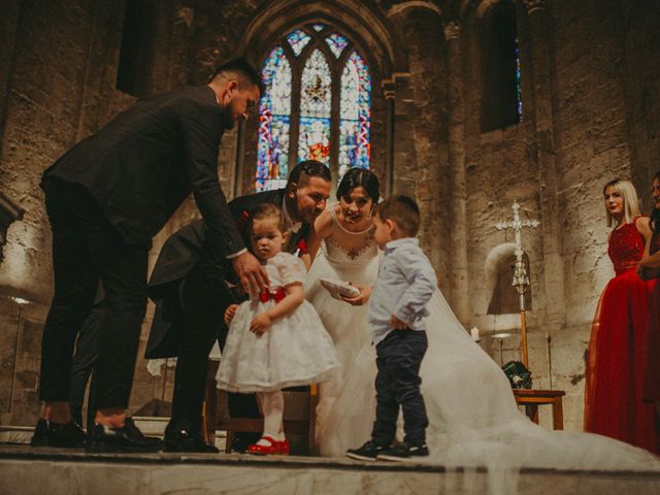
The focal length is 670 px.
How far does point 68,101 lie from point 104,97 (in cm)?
64

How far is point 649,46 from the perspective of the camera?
7.85m

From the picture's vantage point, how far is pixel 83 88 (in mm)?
9711

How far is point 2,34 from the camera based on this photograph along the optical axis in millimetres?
8430

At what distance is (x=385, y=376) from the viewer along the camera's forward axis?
2.63 m

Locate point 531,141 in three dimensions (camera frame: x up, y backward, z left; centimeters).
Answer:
(155, -978, -296)

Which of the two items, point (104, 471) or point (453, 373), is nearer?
point (104, 471)

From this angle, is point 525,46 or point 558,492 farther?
point 525,46

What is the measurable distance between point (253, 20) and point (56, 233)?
9.36 m

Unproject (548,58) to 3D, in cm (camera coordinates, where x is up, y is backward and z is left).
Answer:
(279, -984, -322)

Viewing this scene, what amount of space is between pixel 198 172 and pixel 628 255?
3.35 m

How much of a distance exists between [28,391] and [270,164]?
5.18 m

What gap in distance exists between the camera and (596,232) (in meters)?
8.48

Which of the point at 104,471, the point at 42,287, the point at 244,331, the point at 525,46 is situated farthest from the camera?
the point at 525,46

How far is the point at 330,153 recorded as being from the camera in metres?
11.4

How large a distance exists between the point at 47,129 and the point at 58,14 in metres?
1.74

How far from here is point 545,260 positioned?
9055 mm

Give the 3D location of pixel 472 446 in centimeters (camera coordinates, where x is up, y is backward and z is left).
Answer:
(-72, -243, -52)

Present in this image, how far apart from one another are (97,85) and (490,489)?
9.30 metres

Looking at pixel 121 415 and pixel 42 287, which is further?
pixel 42 287

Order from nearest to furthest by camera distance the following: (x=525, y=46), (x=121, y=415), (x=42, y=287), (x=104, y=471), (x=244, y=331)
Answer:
(x=104, y=471), (x=121, y=415), (x=244, y=331), (x=42, y=287), (x=525, y=46)

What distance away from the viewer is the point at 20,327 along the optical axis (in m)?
7.98

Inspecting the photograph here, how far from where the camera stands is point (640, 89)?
7953mm
